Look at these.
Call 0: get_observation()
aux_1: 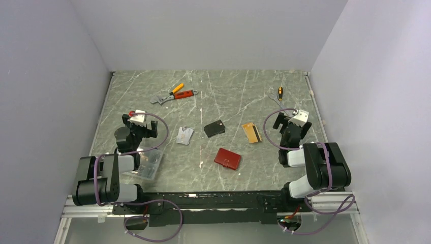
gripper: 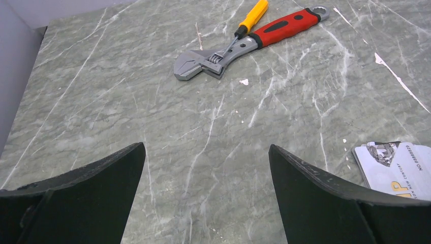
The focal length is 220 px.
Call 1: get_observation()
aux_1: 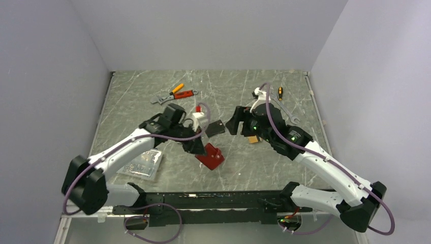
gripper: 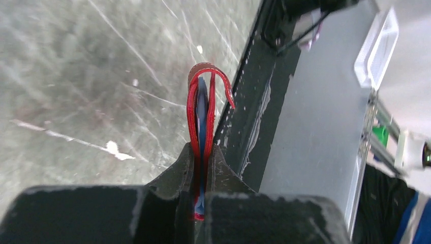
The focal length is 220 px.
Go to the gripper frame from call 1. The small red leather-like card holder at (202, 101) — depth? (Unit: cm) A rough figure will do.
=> 13 cm
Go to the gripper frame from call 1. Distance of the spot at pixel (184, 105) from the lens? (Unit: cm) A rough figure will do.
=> 30 cm
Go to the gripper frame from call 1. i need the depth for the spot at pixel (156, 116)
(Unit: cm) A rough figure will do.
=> 28 cm
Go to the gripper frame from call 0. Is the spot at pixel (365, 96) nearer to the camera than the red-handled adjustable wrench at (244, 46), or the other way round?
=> the spot at pixel (365, 96)
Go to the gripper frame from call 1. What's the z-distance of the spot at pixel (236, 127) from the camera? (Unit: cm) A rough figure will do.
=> 36 cm
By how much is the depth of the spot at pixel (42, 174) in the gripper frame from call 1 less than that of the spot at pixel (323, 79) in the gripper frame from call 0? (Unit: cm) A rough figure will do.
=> 7 cm
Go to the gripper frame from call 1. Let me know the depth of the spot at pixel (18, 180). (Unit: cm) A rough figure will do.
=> 20 cm
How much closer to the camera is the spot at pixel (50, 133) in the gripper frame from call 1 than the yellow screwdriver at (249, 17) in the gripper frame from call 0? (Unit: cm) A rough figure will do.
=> 12 cm
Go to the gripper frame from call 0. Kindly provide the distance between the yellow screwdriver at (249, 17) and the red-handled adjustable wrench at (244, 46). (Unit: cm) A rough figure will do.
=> 5 cm
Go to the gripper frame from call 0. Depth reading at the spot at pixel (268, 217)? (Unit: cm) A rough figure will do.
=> 20 cm
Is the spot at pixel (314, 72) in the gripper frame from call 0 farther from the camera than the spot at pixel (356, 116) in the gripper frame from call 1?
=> no
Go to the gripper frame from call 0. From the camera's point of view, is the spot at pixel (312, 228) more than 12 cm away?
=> no
